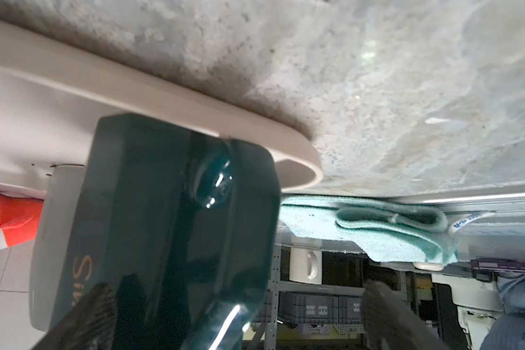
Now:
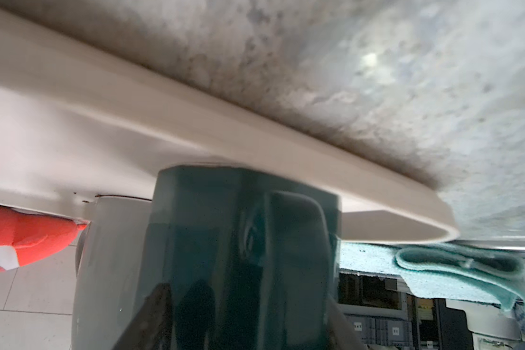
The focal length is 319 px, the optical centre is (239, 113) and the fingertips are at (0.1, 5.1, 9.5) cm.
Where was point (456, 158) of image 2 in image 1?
[293, 95]
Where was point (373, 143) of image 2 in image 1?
[218, 84]
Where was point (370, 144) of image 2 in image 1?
[215, 84]
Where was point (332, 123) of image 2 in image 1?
[169, 63]
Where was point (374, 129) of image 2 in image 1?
[205, 67]
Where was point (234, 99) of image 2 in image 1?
[76, 43]
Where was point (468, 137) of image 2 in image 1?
[279, 70]
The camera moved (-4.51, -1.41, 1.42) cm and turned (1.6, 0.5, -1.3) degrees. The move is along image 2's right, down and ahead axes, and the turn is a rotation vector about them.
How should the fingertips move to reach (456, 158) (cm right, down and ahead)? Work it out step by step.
Same point in image 1: (293, 95)
Lens distortion: small
With the camera's turn undone = (293, 95) rotated by (-1.6, -0.5, 1.3) degrees = (290, 105)
Disparity in x = 290 − 456 = -166 px
Pixels from centre = 290 − 239 = 51 px
Depth = (focal length × move right − pixels from centre × move ahead) / disparity = (319 × (-4.51) − 51 × 1.42) / (-166) = (-1438.69 − 72.42) / (-166) = -1511.11 / (-166) = 9.1 cm
Right of the camera = (x − centre x) × depth / focal length = (456 − 239) × 9.1 / 319 = 6.2 cm
Down from the camera = (y − centre y) × depth / focal length = (158 − 113) × 9.1 / 319 = 1.3 cm
From the fingertips = (right, down, depth) − fingertips = (6.2, 1.3, 9.1) − (0.1, 5.1, 9.5) = (6.1, -3.8, -0.4) cm
Between the fingers? no
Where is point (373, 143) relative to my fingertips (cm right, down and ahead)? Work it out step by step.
Same point in image 1: (218, 84)
Lens distortion: small
With the camera's turn undone = (218, 84) rotated by (-1.6, -0.5, 1.3) degrees = (216, 92)
Disparity in x = 216 − 373 = -157 px
Pixels from centre = 216 − 239 = -23 px
Depth = (focal length × move right − pixels from centre × move ahead) / disparity = (319 × (-4.51) − (-23) × 1.42) / (-157) = (-1438.69 − (-32.66)) / (-157) = -1406.03 / (-157) = 9.0 cm
Right of the camera = (x − centre x) × depth / focal length = (373 − 239) × 9.0 / 319 = 3.8 cm
Down from the camera = (y − centre y) × depth / focal length = (143 − 113) × 9.0 / 319 = 0.8 cm
From the fingertips = (right, down, depth) − fingertips = (3.8, 0.8, 9.0) − (0.1, 5.1, 9.5) = (3.7, -4.3, -0.5) cm
Between the fingers? no
